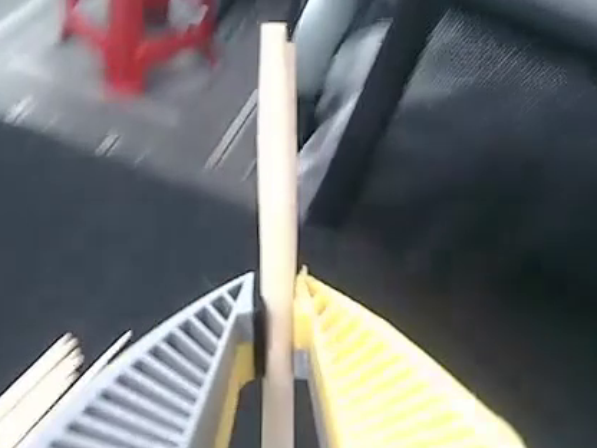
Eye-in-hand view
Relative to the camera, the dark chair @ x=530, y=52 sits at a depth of 18 in.
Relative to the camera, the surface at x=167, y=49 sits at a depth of 62 in.
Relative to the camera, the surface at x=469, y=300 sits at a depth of 21 in.
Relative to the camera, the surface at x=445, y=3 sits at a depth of 17 in.
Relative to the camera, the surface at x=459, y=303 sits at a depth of 21 in.
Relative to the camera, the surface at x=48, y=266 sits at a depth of 18 in.
